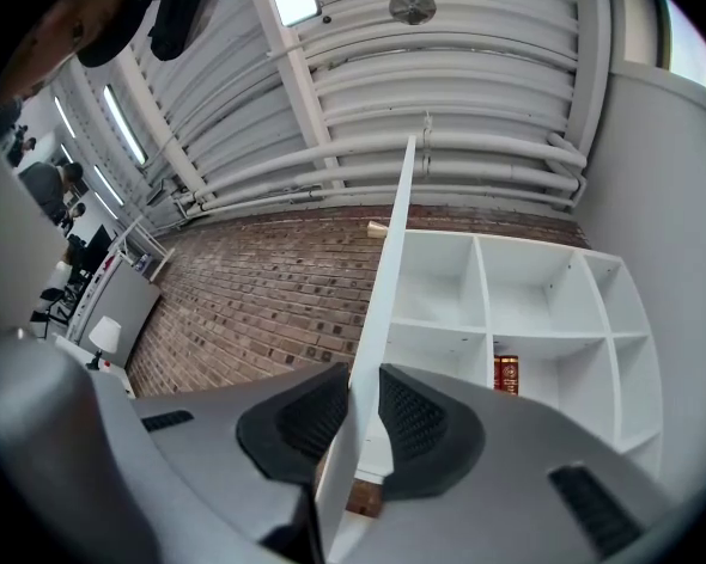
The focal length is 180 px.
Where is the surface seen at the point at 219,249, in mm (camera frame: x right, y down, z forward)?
(-1270, -305, 1501)

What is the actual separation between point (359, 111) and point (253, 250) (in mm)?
1301

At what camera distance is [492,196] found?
2.964 feet

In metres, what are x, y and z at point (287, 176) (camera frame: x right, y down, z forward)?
(-0.563, -0.896, 1.367)

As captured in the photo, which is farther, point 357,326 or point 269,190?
point 269,190

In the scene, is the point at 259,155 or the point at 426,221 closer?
the point at 426,221

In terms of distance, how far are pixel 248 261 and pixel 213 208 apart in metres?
1.18

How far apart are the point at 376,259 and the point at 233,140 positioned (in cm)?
195.6

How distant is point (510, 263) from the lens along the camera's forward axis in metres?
0.51

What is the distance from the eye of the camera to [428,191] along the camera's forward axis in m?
1.01

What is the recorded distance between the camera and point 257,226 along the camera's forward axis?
152.3cm

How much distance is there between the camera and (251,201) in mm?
1480

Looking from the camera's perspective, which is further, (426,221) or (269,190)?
(269,190)

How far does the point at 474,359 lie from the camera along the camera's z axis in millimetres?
374

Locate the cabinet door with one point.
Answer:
(394, 252)

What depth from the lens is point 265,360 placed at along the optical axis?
2.478 feet

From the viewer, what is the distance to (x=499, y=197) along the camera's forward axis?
915 mm

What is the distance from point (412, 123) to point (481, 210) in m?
0.77
